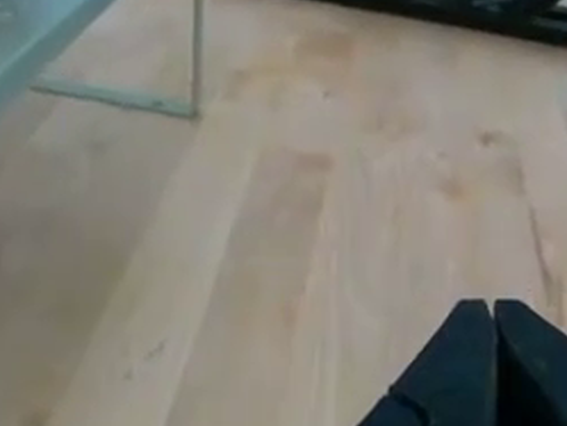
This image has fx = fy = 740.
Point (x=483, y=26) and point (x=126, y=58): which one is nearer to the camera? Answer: point (x=126, y=58)
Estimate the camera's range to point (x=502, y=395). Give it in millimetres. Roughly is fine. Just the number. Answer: 85
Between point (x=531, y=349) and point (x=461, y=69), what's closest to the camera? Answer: point (x=531, y=349)
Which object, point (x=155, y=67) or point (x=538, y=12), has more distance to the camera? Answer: point (x=538, y=12)
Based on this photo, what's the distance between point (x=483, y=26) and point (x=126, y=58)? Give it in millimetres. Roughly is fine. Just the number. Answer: 354
